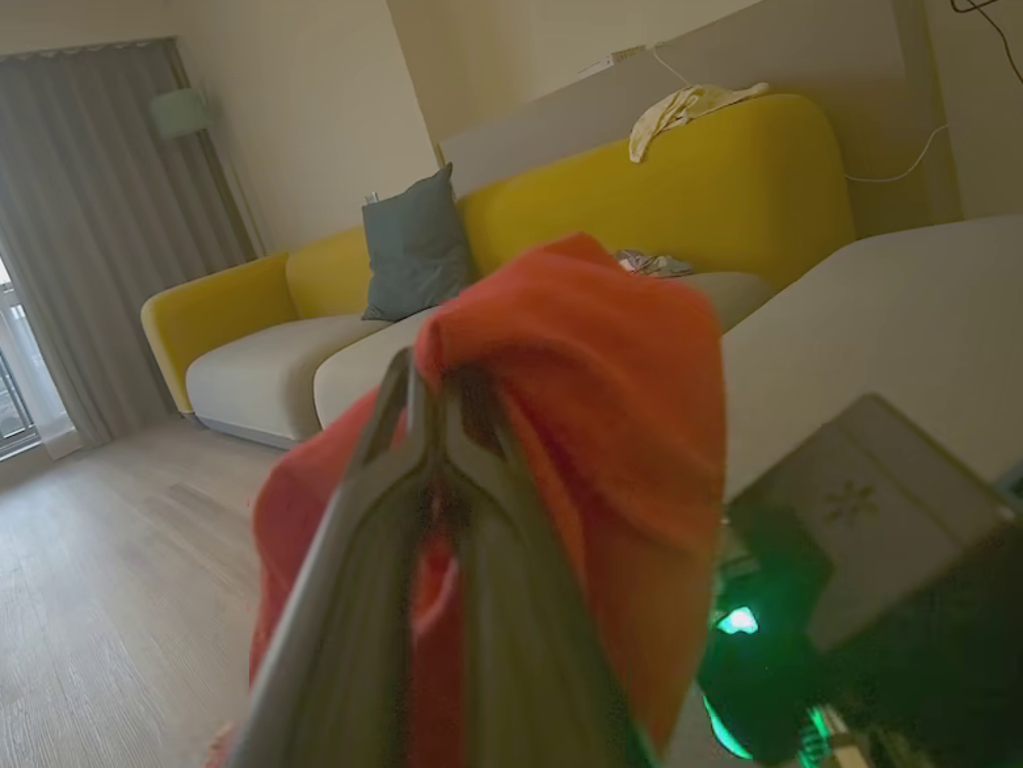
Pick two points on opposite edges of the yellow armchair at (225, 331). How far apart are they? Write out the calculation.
True span: about 61.9 cm
Endpoints: (156, 360), (292, 305)
Apparent span = sqrt((292 - 156)^2 + (360 - 305)^2) = 147 px
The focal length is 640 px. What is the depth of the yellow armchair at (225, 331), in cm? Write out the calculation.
Depth = focal length * true span / apparent span = 640 * 61.9 / 147 = 269.5 cm
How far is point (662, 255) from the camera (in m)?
1.389
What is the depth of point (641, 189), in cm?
145.4
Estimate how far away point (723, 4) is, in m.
1.773
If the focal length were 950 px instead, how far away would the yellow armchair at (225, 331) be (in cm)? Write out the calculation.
Depth = focal length * true span / apparent span = 950 * 61.9 / 147 = 400.0 cm
